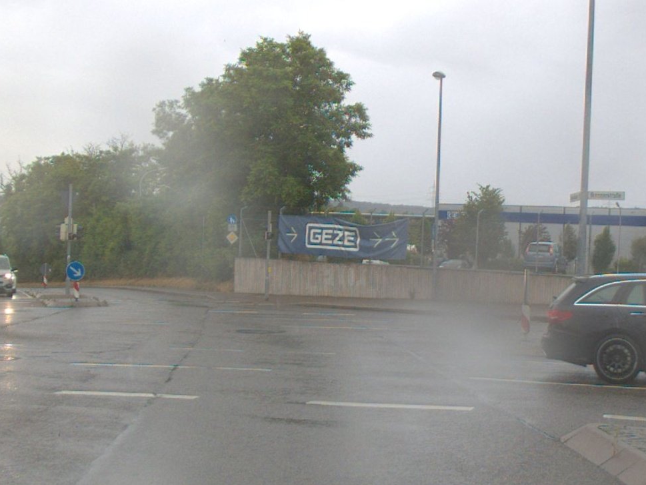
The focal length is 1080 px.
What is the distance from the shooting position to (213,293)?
45273 mm

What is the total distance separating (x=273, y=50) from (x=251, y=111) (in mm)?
2939

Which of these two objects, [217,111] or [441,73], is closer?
[441,73]

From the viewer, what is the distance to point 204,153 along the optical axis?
188 ft

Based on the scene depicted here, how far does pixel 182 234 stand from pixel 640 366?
51313mm

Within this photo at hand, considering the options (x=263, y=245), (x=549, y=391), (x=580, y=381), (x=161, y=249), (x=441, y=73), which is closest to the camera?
(x=549, y=391)

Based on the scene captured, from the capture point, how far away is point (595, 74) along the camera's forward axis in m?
19.6

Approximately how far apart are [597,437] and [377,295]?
32655 mm

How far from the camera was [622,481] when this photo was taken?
7.48m

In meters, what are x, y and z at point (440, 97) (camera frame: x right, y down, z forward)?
(4.29, -5.03, 39.32)

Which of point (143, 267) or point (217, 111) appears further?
point (143, 267)

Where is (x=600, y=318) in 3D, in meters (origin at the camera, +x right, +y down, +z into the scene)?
(3.78, 0.99, 14.57)

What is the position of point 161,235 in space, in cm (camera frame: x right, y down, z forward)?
(-1055, -46, 7050)

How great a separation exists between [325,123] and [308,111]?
3.33 feet

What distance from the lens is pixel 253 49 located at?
163 feet

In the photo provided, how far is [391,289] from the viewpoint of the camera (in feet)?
135

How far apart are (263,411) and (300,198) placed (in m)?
38.1

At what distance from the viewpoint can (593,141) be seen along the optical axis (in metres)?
19.9

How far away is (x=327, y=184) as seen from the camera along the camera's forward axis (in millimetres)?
49303

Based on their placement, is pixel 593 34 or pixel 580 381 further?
pixel 593 34

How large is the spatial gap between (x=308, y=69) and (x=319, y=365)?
34.7 meters

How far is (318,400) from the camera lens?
11825 mm

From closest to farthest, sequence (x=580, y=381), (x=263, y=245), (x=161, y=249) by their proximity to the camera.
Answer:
(x=580, y=381) → (x=263, y=245) → (x=161, y=249)
